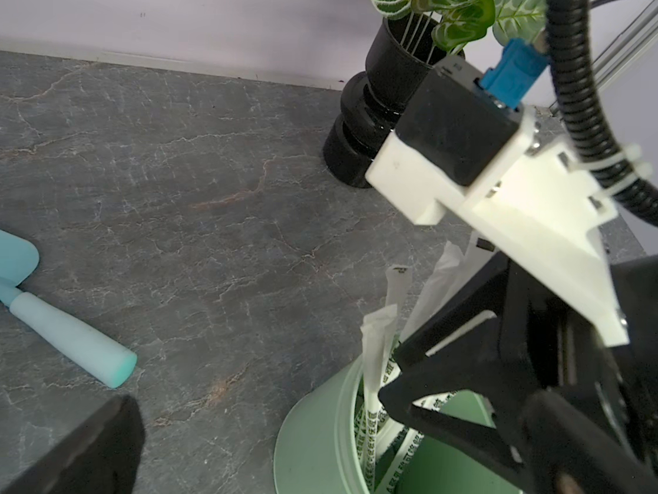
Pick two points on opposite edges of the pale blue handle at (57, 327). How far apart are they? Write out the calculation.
Actual size ~ 10.6 cm
Edge pixels: (13, 298), (129, 375)
Size in the image = sqrt((129 - 13)**2 + (375 - 298)**2) = 139 px
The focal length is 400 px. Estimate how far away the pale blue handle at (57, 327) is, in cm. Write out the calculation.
Distance from the camera = focal length * actual size / size in the image = 400 * 10.6 / 139 = 30.5 cm
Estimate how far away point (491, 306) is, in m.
0.156
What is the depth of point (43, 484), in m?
0.066
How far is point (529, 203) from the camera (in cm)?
12.7
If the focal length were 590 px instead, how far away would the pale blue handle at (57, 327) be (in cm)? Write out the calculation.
Distance from the camera = focal length * actual size / size in the image = 590 * 10.6 / 139 = 45.0 cm
